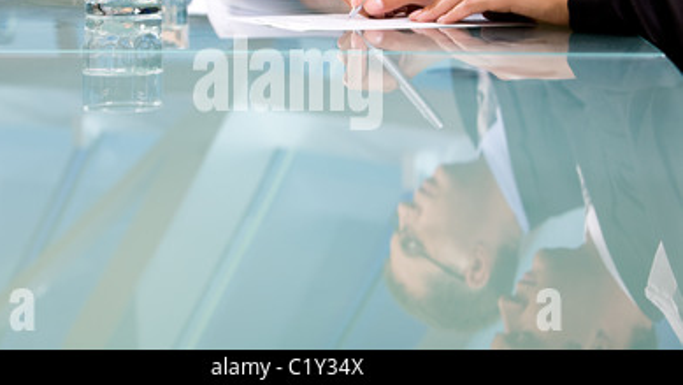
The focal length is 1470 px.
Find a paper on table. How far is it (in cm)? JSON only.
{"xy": [364, 21], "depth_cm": 132.1}
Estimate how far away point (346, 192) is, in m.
0.862
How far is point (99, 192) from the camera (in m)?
0.854
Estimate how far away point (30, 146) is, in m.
0.909
